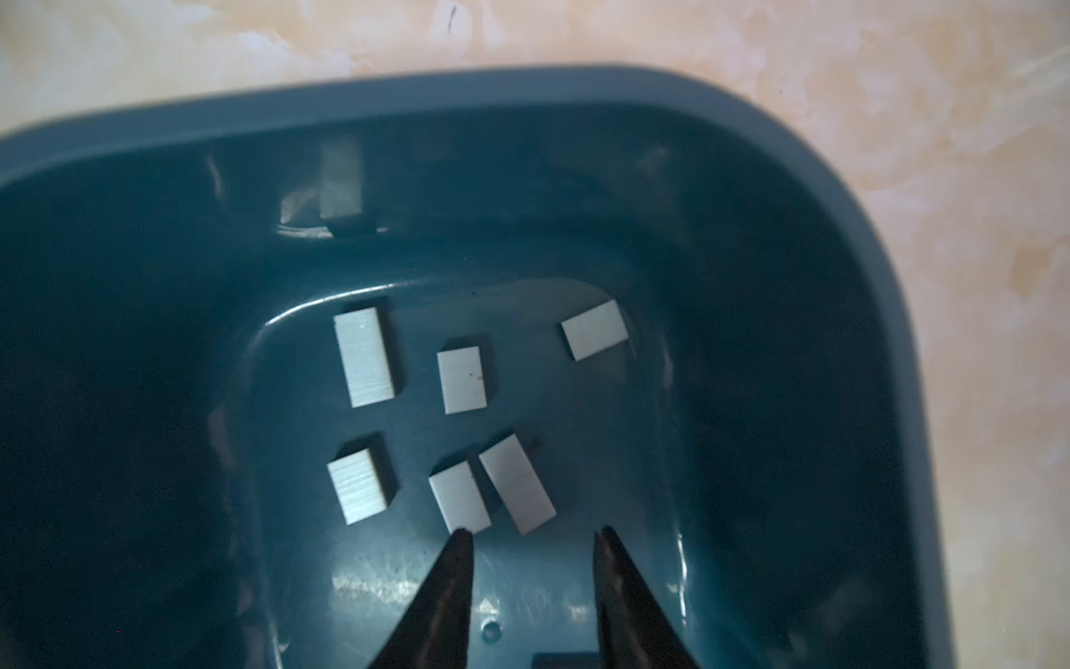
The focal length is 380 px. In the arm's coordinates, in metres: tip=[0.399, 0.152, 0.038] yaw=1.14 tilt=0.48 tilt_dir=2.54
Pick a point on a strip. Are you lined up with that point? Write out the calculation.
Strip: at (458, 505)
Going straight down, the gripper lands at: (522, 512)
Error right in the image ≈ -0.019 m
Error up in the image ≈ 0.003 m
Image right, in the arm's axes = (cos(yaw), sin(yaw)) = (cos(1.14), sin(1.14)) = (0.418, 0.909)
Image up, in the arm's axes = (-sin(yaw), cos(yaw)) = (-0.909, 0.418)
Move = error right × image right + error up × image up = -0.019 × (0.418, 0.909) + 0.003 × (-0.909, 0.418) = (-0.011, -0.016) m
Goal = tip + move = (0.399, 0.152) + (-0.011, -0.016) = (0.388, 0.136) m
Distance to move = √((-0.011)² + (-0.016)²) = 0.019 m
Lined up (within 0.02 m)? 0.019 < 0.02, so yes
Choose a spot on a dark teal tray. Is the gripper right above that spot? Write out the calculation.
Dark teal tray: at (405, 98)
Going straight down, the gripper lands at: (522, 512)
Error right in the image ≈ -0.021 m
Error up in the image ≈ 0.082 m
Image right, in the arm's axes = (cos(yaw), sin(yaw)) = (cos(1.14), sin(1.14)) = (0.418, 0.909)
Image up, in the arm's axes = (-sin(yaw), cos(yaw)) = (-0.909, 0.418)
Move = error right × image right + error up × image up = -0.021 × (0.418, 0.909) + 0.082 × (-0.909, 0.418) = (-0.083, 0.015) m
Goal = tip + move = (0.399, 0.152) + (-0.083, 0.015) = (0.316, 0.167) m
Distance to move = √((-0.083)² + 0.015²) = 0.084 m
Lined up (within 0.02 m)? 0.084 ≥ 0.02, so no
